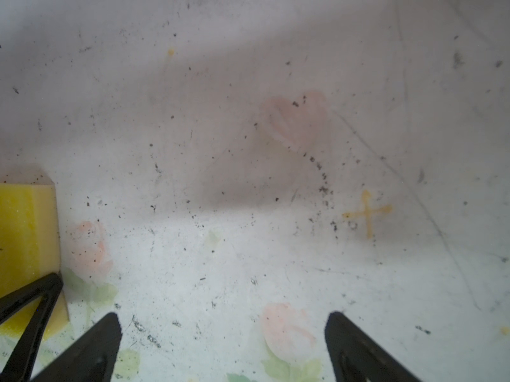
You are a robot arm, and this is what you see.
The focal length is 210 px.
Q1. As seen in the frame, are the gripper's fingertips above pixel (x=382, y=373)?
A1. Yes.

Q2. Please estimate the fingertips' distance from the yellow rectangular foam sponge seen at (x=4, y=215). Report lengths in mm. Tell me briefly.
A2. Measured from the fingertips, the yellow rectangular foam sponge seen at (x=4, y=215) is 175 mm away.

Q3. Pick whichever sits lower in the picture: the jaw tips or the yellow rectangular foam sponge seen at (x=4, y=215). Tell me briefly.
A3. In the picture, the jaw tips appear lower than the yellow rectangular foam sponge seen at (x=4, y=215).

